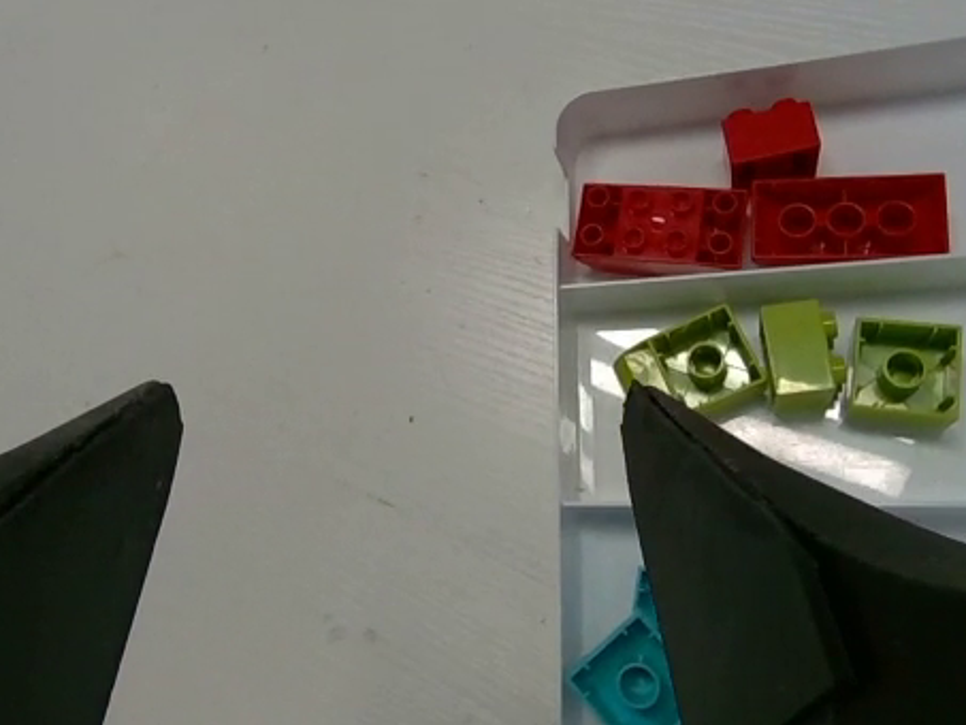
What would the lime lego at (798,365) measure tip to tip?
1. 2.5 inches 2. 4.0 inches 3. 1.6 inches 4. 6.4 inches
3
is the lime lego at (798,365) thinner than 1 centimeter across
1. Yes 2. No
2
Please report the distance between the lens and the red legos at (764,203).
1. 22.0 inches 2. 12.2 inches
2
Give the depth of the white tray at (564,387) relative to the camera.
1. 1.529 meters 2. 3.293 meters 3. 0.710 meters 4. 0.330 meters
4
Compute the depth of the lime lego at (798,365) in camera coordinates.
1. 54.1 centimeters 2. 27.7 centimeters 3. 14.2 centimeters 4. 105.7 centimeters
2
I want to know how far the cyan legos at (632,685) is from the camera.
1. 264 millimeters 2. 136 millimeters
1
